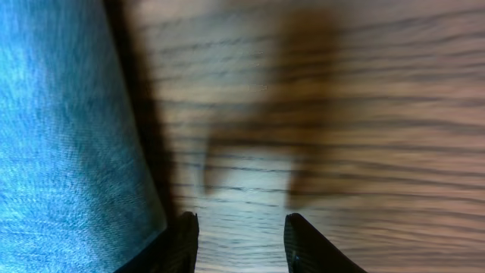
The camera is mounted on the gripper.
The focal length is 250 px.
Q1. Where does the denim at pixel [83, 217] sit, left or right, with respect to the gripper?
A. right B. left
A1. B

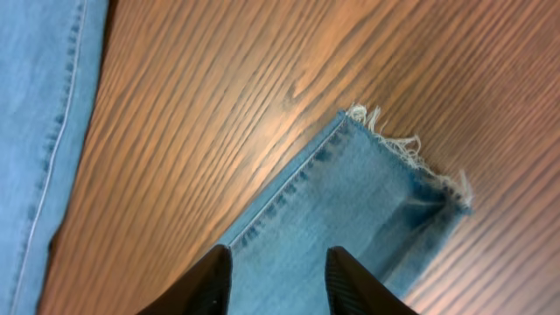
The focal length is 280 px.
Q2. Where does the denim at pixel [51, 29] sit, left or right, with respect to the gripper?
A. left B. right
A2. A

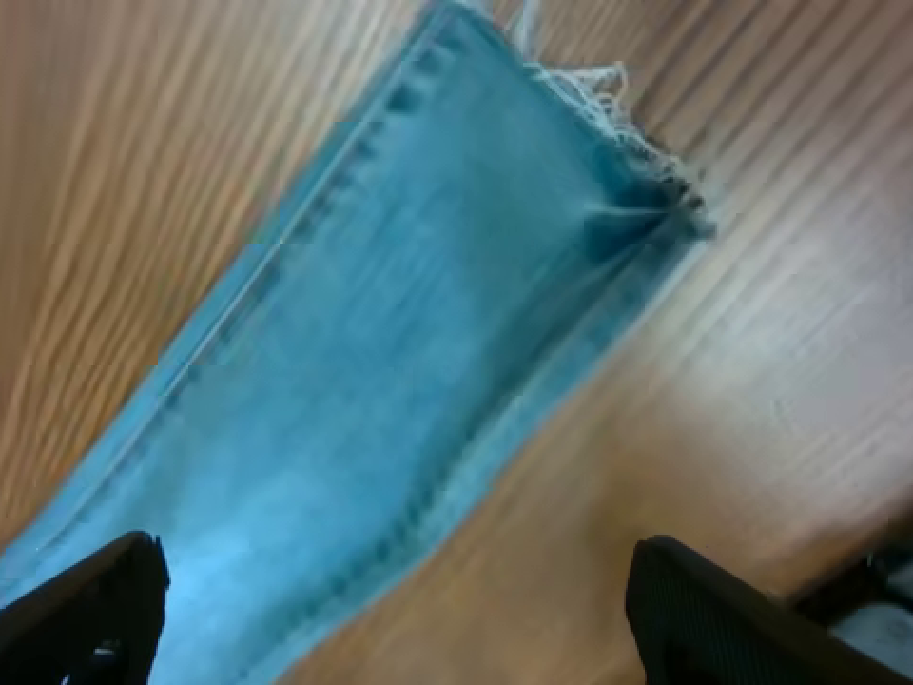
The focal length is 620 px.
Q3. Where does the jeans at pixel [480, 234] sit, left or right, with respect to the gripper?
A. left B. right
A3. B

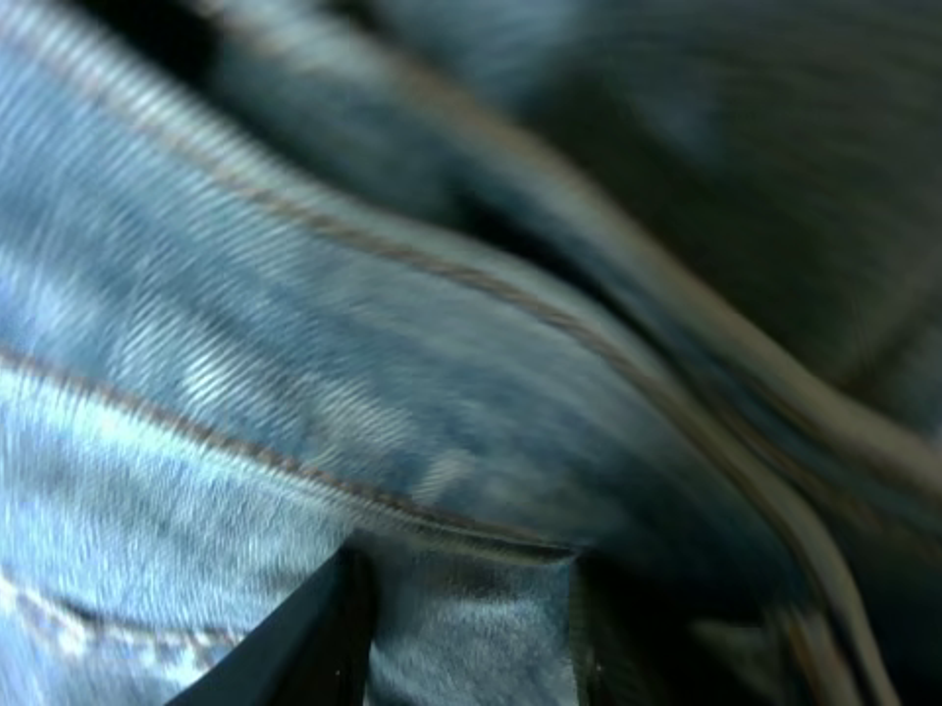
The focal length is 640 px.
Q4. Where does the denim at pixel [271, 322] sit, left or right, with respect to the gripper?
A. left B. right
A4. A

